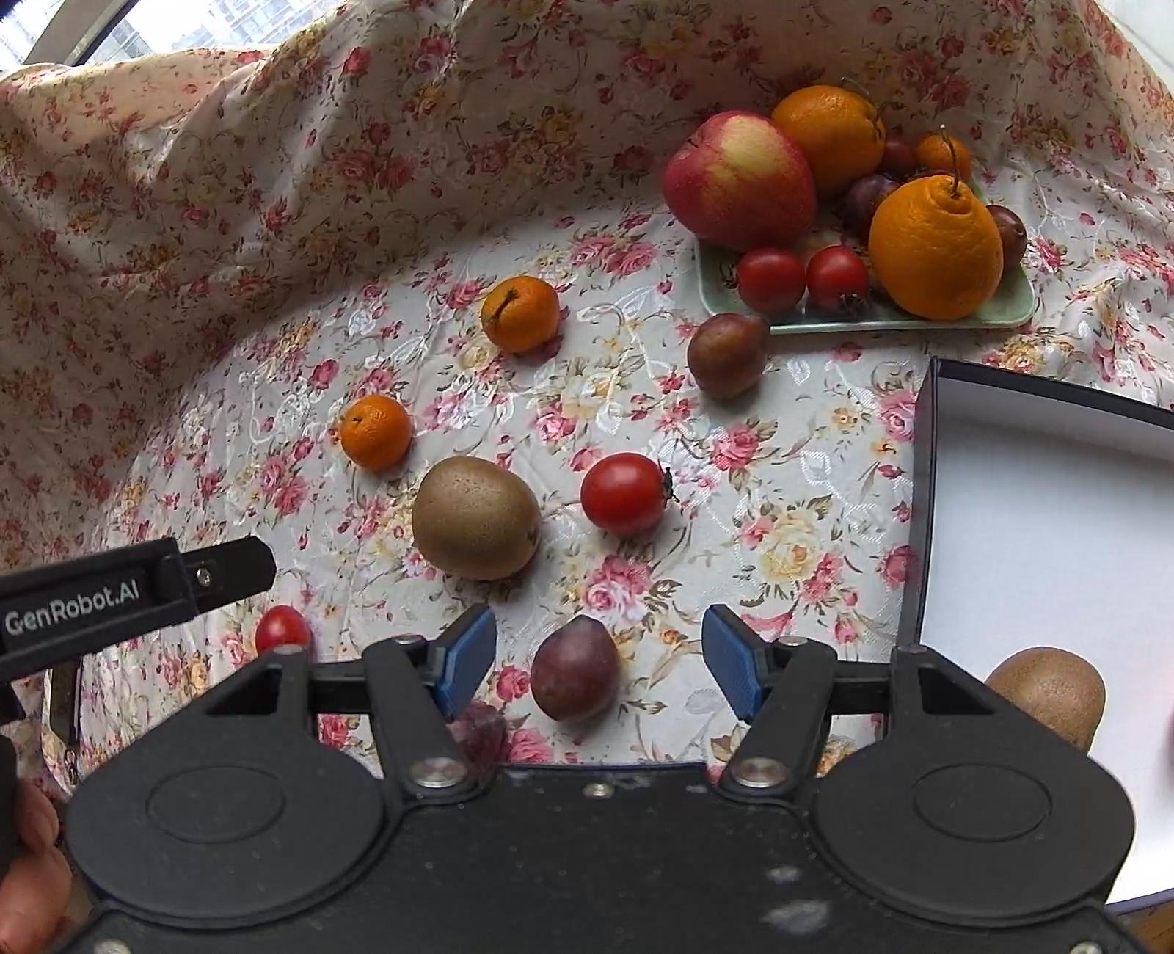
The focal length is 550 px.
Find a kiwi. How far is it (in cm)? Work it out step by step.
Location: (475, 514)
Opposite edges: (414, 504), (538, 533)
Apparent size = √((538 − 414)² + (533 − 504)²) = 127 px
Real size ≈ 5.4 cm
Distance = focal length × real size ÷ apparent size = 550 × 5.4 ÷ 127 = 23.4 cm
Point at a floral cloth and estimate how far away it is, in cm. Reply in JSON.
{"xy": [246, 243], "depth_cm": 33.1}
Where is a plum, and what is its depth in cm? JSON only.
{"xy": [577, 660], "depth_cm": 19.5}
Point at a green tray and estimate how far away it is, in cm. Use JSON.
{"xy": [1012, 303], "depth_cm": 21.6}
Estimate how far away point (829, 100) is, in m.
0.22
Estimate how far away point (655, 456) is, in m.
0.25
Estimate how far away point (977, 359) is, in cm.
21.8
